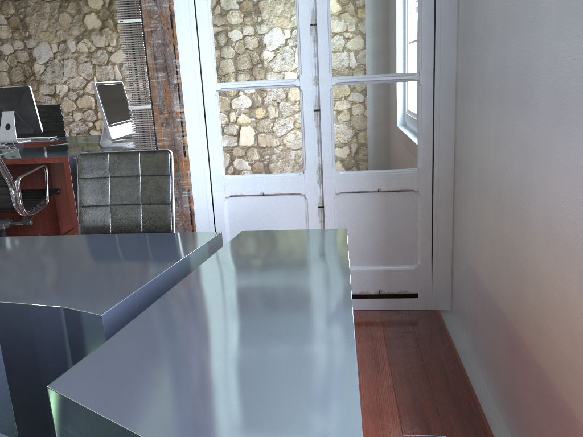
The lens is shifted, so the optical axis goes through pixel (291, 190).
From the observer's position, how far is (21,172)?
4.05 metres

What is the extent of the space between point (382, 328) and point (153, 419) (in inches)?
67.9

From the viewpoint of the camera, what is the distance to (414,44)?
229 centimetres

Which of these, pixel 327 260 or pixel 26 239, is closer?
pixel 327 260

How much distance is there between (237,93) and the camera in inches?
94.8

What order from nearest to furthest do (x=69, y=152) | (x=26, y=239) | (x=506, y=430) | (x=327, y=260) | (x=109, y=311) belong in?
(x=109, y=311), (x=327, y=260), (x=506, y=430), (x=26, y=239), (x=69, y=152)

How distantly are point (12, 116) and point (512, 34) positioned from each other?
4.21 meters

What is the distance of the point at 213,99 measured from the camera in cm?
241

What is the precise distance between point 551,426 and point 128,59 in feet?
7.18

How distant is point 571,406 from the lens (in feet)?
4.06

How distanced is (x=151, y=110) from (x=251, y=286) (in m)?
1.40

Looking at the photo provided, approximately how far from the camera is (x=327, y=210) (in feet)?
8.18

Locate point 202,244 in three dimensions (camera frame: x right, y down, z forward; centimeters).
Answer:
(-30, 19, 171)

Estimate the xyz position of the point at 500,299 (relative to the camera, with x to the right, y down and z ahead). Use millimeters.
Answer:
(733, 384, 1770)

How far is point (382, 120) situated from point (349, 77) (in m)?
0.26

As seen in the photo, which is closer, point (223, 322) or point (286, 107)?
point (223, 322)

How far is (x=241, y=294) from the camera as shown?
1309 millimetres

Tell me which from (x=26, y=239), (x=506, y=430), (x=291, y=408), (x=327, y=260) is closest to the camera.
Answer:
(x=291, y=408)

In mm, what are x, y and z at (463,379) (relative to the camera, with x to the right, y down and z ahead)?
(679, 747, 1987)

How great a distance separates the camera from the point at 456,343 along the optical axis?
2.27m

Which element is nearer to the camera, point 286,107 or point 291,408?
point 291,408

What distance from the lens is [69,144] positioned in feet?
13.6

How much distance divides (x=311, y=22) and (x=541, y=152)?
1.30m
